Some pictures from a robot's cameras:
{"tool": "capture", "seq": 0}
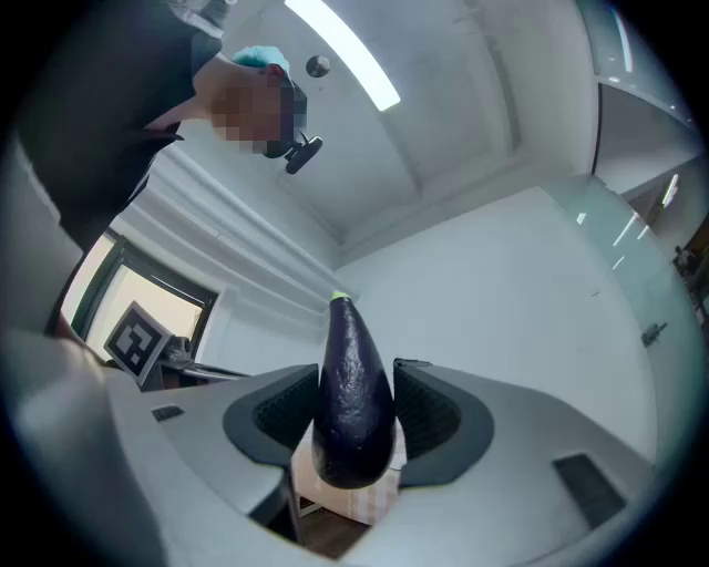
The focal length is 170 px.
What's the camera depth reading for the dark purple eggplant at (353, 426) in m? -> About 0.07 m.
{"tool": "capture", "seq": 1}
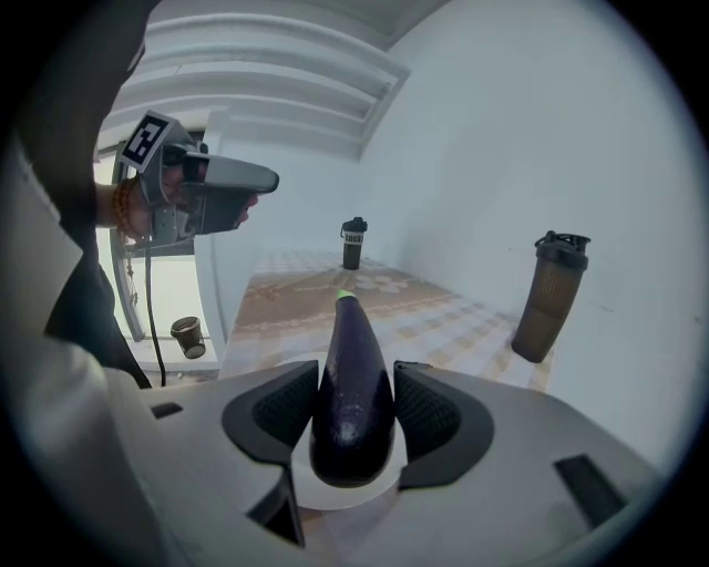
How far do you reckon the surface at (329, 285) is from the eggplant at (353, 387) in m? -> About 0.40 m.
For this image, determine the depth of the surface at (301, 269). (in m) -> About 0.64 m.
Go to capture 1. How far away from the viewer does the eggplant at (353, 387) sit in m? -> About 0.10 m.
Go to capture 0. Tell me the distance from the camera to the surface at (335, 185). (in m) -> About 1.97 m.
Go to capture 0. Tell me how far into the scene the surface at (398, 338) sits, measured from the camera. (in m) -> About 1.25 m.
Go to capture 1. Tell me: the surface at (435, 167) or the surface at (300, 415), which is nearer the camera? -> The surface at (300, 415).
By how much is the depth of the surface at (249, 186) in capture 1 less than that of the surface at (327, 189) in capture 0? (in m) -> 1.87 m.
